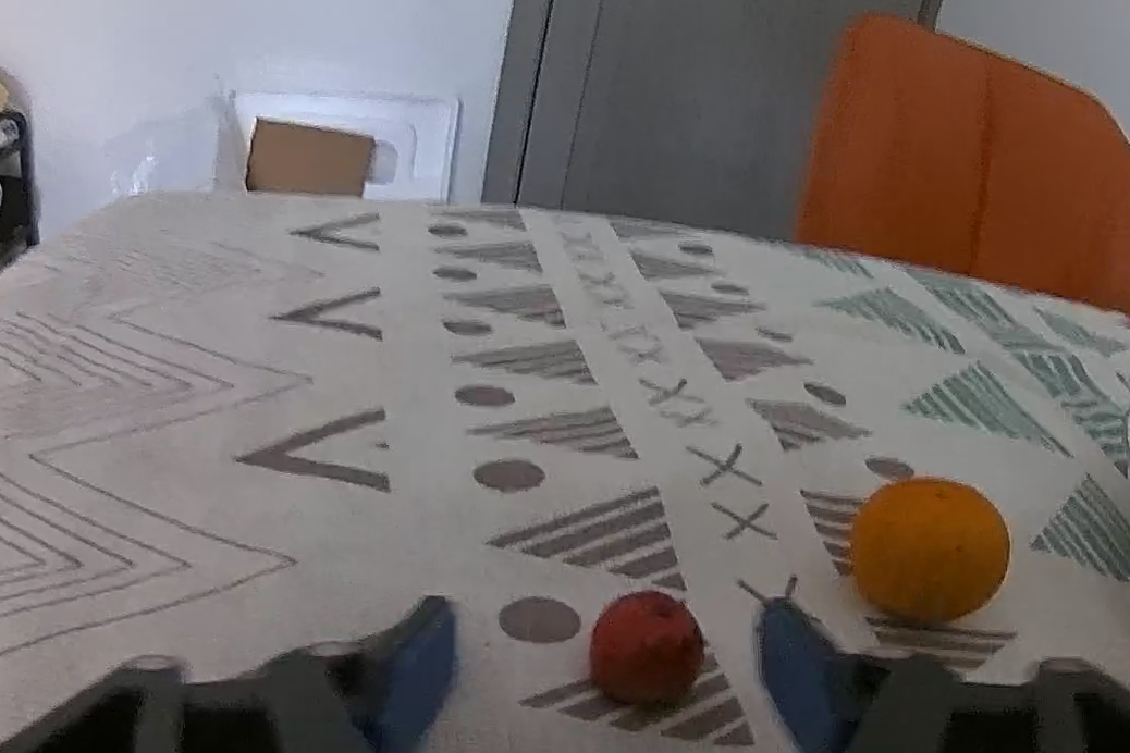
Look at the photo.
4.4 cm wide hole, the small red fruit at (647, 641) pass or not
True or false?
true
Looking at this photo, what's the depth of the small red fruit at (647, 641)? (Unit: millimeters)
around 158 mm
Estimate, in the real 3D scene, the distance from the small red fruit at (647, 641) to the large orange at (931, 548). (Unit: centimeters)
around 8.0 cm
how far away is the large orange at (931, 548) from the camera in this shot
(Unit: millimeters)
around 190 mm
